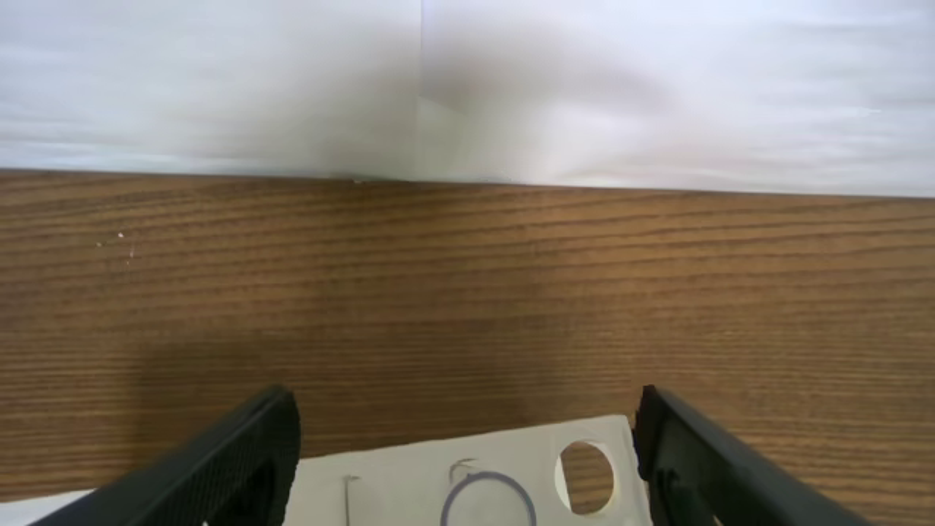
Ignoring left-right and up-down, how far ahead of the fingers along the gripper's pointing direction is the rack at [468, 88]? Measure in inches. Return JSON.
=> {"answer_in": 6.1}
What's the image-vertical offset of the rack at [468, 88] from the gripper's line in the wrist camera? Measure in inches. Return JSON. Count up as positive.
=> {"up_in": 1.7}
